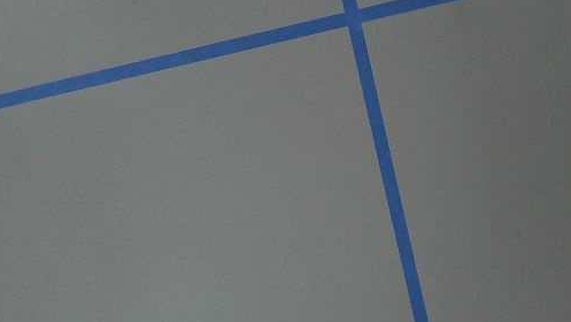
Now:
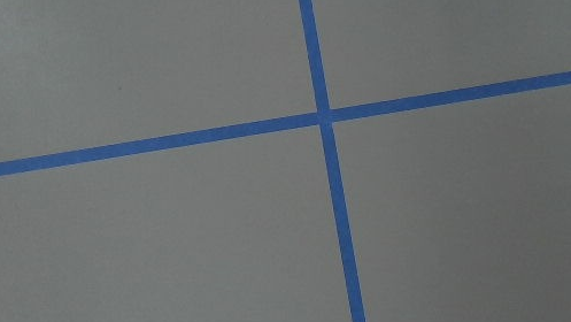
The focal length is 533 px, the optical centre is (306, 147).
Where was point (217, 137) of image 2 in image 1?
[240, 47]
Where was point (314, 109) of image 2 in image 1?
[341, 10]
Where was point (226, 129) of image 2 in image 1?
[249, 38]
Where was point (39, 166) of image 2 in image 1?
[60, 91]
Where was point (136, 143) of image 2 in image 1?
[156, 60]
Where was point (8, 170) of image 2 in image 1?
[29, 98]
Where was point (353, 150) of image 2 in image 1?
[385, 51]
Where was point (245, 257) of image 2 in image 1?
[279, 170]
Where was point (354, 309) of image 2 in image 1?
[394, 216]
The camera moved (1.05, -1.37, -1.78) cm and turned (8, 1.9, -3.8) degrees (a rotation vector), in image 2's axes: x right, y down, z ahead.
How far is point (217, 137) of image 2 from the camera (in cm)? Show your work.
In image 1: (240, 47)
Lens distortion: small
Corrected for the turn = (240, 47) rotated by (-8, -1.9, 3.8) degrees = (227, 118)
Disparity in y = 118 - 137 = -19 px
Pixels from centre = 118 - 147 = -29 px
Depth = (focal length * move down - pixels from centre * move ahead) / disparity = (533 * (-1.37) - (-29) * (-1.78)) / (-19) = (-730.21 - 51.62) / (-19) = -781.83 / (-19) = 41.1 cm
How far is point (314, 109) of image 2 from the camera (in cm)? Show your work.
In image 1: (341, 10)
Lens distortion: small
Corrected for the turn = (341, 10) rotated by (-8, -1.9, 3.8) degrees = (329, 89)
Disparity in y = 89 - 109 = -20 px
Pixels from centre = 89 - 147 = -58 px
Depth = (focal length * move down - pixels from centre * move ahead) / disparity = (533 * (-1.37) - (-58) * (-1.78)) / (-20) = (-730.21 - 103.24) / (-20) = -833.45 / (-20) = 41.7 cm
